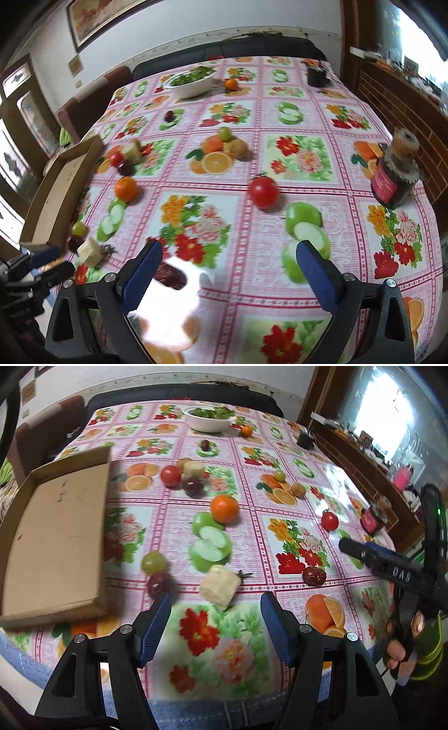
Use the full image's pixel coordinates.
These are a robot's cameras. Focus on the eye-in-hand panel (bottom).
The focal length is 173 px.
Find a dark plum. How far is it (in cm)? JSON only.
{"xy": [158, 584], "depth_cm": 13.4}
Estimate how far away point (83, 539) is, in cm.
16.2
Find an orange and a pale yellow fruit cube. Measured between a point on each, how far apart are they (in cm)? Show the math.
Orange: at (224, 508), depth ≈ 19.8 cm
Pale yellow fruit cube: at (219, 585), depth ≈ 14.0 cm
Offset in the image plane ≈ 7.8 cm
Depth offset = 19.8 - 14.0 = 5.8 cm
Straight-line distance = √(offset in the image plane² + depth offset²) = √(7.8² + 5.8²) = 9.7 cm
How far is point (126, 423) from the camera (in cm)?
37.7
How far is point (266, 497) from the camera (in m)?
0.266
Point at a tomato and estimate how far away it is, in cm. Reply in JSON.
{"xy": [170, 475], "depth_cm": 22.5}
